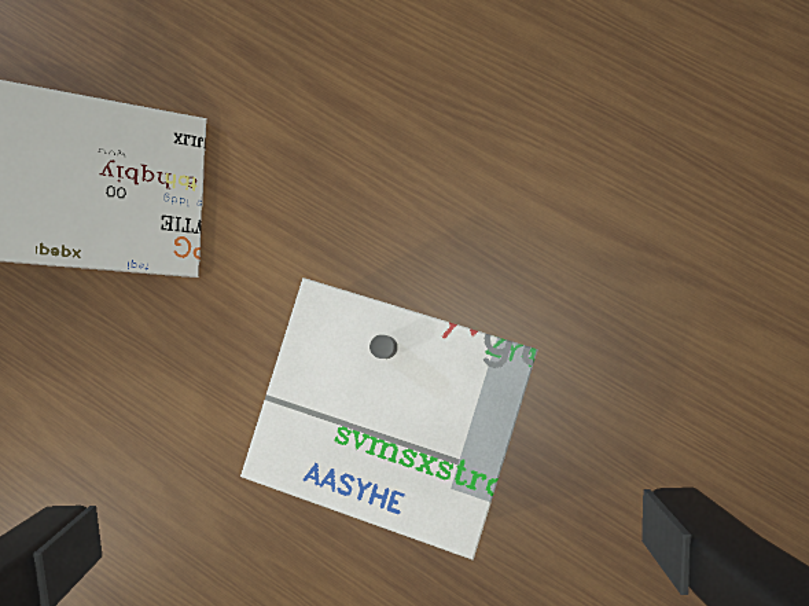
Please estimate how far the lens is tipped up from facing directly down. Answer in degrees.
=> 10
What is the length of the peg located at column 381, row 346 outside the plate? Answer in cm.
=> 0.9
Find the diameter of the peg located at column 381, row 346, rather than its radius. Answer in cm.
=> 0.7
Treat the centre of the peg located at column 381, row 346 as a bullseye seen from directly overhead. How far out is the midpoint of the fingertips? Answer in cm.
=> 3.6
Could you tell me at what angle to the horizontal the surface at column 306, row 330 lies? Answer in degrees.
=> 0
